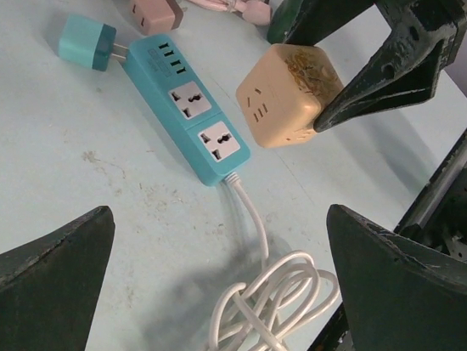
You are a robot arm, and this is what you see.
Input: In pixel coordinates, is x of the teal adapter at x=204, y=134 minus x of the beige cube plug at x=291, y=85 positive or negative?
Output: negative
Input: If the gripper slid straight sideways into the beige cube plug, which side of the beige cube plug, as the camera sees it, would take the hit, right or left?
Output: left
